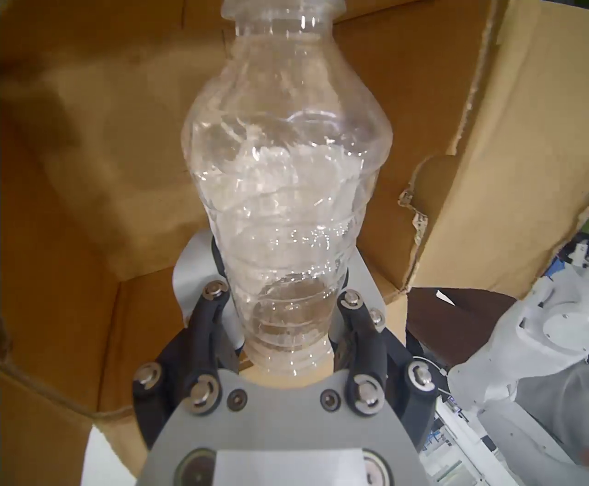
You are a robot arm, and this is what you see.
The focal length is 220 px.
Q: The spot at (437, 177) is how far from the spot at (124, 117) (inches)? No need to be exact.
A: About 10 in, straight-line.
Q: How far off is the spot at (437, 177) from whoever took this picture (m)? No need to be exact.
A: 0.16 m from the camera.
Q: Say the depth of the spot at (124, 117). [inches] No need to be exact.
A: Approximately 7 in.
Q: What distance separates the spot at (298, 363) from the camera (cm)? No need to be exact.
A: Roughly 12 cm.
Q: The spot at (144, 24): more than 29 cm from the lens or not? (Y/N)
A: N.
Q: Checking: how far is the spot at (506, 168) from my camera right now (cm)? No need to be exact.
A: Maybe 15 cm.
